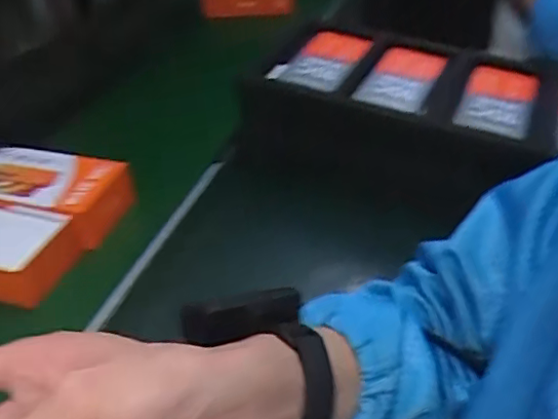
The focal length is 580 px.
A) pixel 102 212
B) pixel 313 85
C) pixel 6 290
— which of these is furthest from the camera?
pixel 313 85

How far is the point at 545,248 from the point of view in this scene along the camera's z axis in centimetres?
33.4

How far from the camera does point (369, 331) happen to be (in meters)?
0.331

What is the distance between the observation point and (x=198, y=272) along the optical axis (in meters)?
0.700

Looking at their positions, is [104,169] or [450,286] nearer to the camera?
[450,286]

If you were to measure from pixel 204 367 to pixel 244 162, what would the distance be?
52.8 centimetres

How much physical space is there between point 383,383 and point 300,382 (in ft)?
0.270

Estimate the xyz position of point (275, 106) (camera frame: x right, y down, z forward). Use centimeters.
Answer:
(-0.4, -12.8, 71.8)

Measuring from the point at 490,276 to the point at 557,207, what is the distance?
5.7 cm

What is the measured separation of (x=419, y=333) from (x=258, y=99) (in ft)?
1.440

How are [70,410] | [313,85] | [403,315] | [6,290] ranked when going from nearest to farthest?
[70,410] → [403,315] → [6,290] → [313,85]

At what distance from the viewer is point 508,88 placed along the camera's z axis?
0.700 metres

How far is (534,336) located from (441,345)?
0.220 ft

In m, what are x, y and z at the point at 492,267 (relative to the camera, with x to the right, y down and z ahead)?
(0.134, 0.036, 0.360)

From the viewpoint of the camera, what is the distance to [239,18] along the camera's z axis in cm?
121.7

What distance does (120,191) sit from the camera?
680 millimetres

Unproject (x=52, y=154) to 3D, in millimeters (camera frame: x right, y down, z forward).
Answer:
(-284, -69, 723)

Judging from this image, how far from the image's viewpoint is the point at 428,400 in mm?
326

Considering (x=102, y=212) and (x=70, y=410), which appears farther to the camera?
(x=102, y=212)

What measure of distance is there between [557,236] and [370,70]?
45.1cm

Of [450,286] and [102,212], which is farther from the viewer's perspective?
[102,212]

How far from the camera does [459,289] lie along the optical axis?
0.370 meters

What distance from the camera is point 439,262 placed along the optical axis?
381 millimetres
